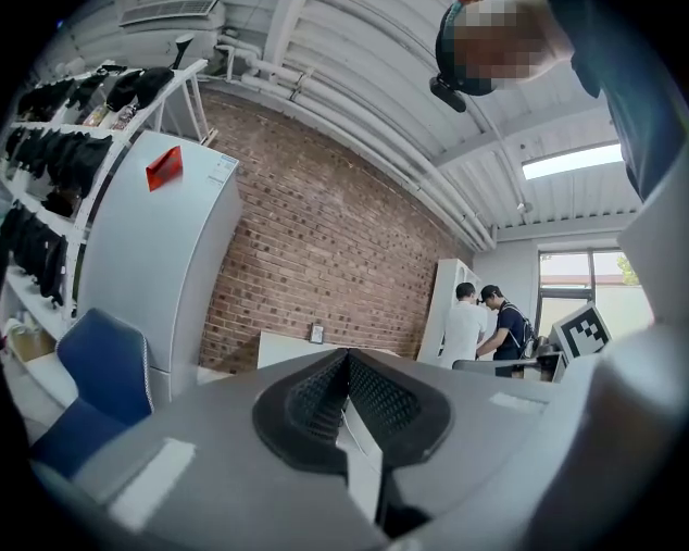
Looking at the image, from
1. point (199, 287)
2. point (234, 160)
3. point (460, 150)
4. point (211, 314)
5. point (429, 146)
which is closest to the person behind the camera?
point (234, 160)

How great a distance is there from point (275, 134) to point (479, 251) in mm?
3314

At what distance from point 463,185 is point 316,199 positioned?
1.86 m

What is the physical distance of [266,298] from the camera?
106.7 cm

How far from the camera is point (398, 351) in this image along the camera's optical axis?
5.423 ft

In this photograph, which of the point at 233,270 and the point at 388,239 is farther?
the point at 388,239

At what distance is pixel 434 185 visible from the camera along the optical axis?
1.48m

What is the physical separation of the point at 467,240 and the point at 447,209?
0.98 metres

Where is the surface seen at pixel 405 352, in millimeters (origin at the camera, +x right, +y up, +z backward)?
(693, -883, -1714)

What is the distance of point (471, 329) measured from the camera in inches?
42.95

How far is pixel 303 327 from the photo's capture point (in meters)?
1.19

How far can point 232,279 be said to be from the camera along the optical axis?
959mm

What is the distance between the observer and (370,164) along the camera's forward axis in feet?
4.73

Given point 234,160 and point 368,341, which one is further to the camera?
point 368,341

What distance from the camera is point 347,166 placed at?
1.33 metres

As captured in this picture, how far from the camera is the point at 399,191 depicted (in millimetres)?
1625

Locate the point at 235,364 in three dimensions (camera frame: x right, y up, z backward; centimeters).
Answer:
(-76.7, -63.2, -96.1)

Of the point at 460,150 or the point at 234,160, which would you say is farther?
the point at 460,150

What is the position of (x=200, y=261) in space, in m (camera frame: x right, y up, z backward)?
(-0.563, 0.051, -0.524)

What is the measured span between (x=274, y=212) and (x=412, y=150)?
123.8cm

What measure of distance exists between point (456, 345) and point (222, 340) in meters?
1.77

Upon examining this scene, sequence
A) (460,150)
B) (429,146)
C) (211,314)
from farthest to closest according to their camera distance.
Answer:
(429,146)
(460,150)
(211,314)

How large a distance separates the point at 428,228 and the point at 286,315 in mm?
1843
